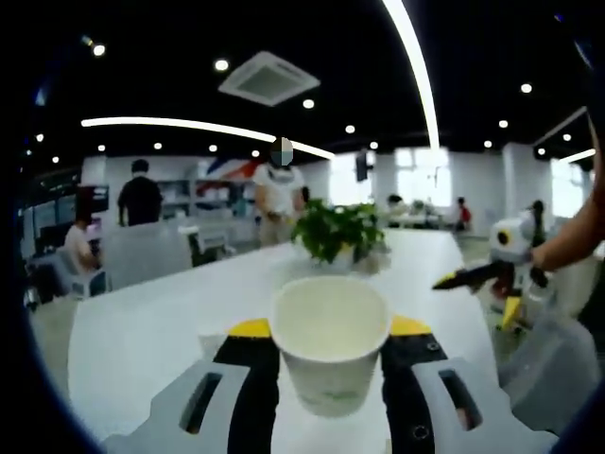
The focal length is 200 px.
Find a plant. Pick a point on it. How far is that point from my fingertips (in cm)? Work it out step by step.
Where the fingertips would meet: pixel (318, 310), depth: about 12.4 cm
Plant: pixel (326, 231), depth: about 74.1 cm
Ahead = object depth - fingertip depth = 74.1 - 12.4 = 61.7 cm
Right of the fingertips: about 1.7 cm
Down from the fingertips: about -5.6 cm
Total distance = sqrt(ahead^2 + right^2 + down^2) = sqrt(61.7^2 + 1.7^2 + (-5.6)^2) = 62.0 cm
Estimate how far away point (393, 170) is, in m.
5.351
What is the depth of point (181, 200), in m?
4.037
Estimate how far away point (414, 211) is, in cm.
385.6
